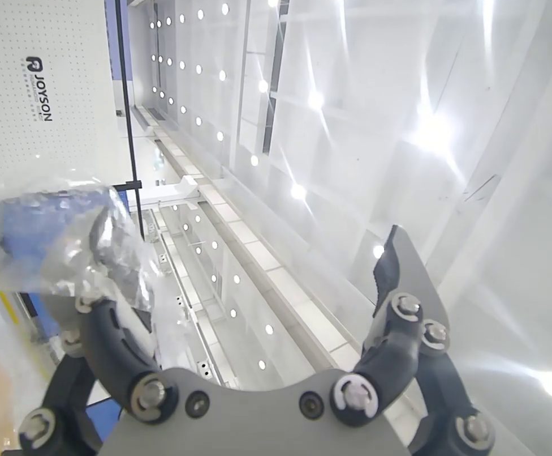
Measured from the camera, pixel [21, 310] is 2.3 m away.
Pixel [535, 33] sits 2.4 m from the camera.
Out of pixel [327, 46] and pixel [185, 215], closest to the camera is pixel [327, 46].
Pixel [161, 112] has a depth from the camera of 10.3 m.
Measured from the camera, the farther of pixel [139, 453] and pixel [438, 49] is pixel [438, 49].
The distance of pixel [535, 33] from pixel [139, 453] is about 4.0 m.
